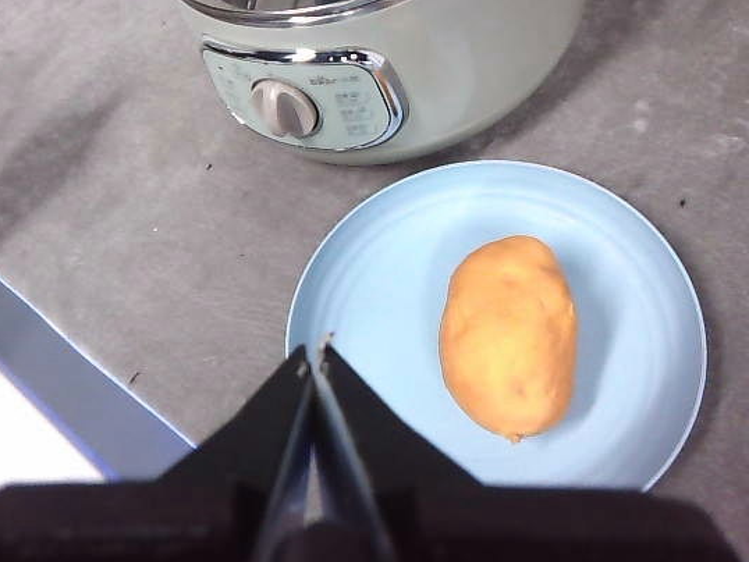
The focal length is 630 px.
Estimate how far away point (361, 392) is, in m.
0.106
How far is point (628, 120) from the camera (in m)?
0.368
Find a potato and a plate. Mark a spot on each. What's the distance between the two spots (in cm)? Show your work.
Potato: at (508, 326), depth ≈ 27.2 cm
Plate: at (373, 284), depth ≈ 36.3 cm
Difference in the image plane ≈ 5.1 cm
Depth difference = 36.3 − 27.2 = 9.1 cm
Total distance = √(difference in the image plane² + depth difference²) = √(5.1² + 9.1²) = 10.4 cm
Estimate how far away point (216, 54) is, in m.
0.343
